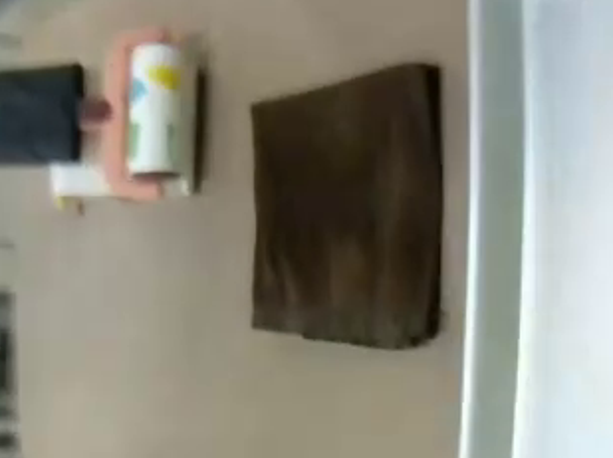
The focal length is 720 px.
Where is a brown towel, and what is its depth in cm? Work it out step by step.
Position in the image: (350, 183)
Edges: (347, 82), (347, 342)
Apparent span = 342 - 82 = 260 px
Actual span ≈ 15.7 cm
Distance = focal length · actual span / apparent span = 720 · 15.7 / 260 = 43.5 cm
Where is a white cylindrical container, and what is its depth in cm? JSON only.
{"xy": [163, 74], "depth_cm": 51.8}
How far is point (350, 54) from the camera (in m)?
0.427
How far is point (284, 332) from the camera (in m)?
0.485
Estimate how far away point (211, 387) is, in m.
0.559
